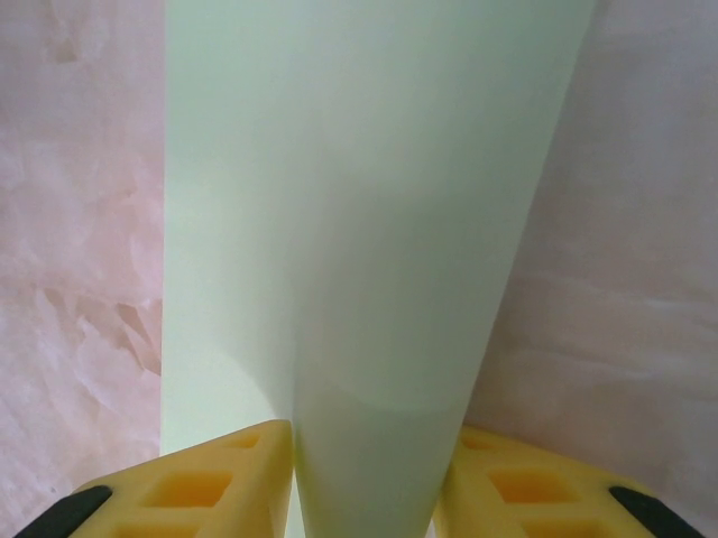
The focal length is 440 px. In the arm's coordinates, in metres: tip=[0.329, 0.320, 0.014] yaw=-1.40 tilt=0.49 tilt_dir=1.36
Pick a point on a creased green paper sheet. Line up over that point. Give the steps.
Creased green paper sheet: pixel (357, 145)
Spot straight below the gripper: (362, 440)
Offset right in the image ≈ -0.002 m
Offset up in the image ≈ 0.060 m
Image right, in the arm's axes = (cos(yaw), sin(yaw)) = (cos(-1.40), sin(-1.40)) = (0.170, -0.985)
Image up, in the arm's axes = (-sin(yaw), cos(yaw)) = (0.985, 0.170)
Move = offset right × image right + offset up × image up = -0.002 × (0.170, -0.985) + 0.060 × (0.985, 0.170) = (0.059, 0.012) m
New position = tip + move = (0.329, 0.320) + (0.059, 0.012) = (0.388, 0.332) m
Distance to move = √(0.059² + 0.012²) = 0.060 m
Lined up already (within 0.02 m)? 0.060 ≥ 0.02, so no
